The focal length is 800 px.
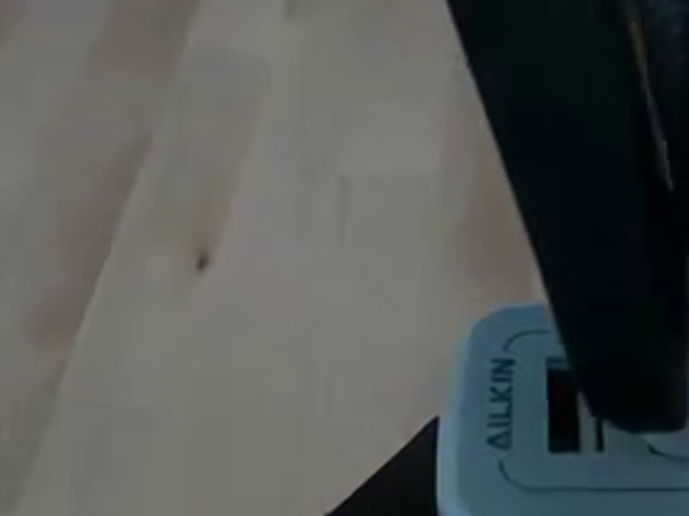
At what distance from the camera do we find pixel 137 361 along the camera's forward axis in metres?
0.32

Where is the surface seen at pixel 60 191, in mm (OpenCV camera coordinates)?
(-118, -27, 375)

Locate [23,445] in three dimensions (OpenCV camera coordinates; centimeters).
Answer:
(-11.2, 6.8, 31.0)

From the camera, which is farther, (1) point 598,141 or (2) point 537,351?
(2) point 537,351

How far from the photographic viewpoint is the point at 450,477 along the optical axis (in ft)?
0.22

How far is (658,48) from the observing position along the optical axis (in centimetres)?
5.1

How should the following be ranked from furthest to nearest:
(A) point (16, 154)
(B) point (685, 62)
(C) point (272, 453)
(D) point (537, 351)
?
(A) point (16, 154) > (C) point (272, 453) > (D) point (537, 351) > (B) point (685, 62)

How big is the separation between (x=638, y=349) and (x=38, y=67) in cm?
40.5

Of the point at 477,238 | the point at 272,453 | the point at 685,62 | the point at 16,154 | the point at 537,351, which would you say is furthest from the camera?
the point at 16,154

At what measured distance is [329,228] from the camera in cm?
34.9

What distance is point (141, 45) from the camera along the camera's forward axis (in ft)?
1.38

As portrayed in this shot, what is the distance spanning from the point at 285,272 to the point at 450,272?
0.07 meters

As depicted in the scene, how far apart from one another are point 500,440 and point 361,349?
0.25 meters

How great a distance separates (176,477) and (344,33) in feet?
0.76

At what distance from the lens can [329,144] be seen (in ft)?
1.23

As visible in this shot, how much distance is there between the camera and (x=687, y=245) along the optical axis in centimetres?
5.8

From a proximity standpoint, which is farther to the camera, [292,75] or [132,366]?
[292,75]

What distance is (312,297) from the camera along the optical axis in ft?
1.09

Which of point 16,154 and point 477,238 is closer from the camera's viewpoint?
point 477,238

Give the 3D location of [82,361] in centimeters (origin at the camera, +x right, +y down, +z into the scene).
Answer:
(-9.7, 4.0, 32.7)

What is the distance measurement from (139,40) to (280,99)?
0.08 meters

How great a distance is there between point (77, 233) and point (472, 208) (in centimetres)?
16.5

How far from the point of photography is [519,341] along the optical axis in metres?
0.08
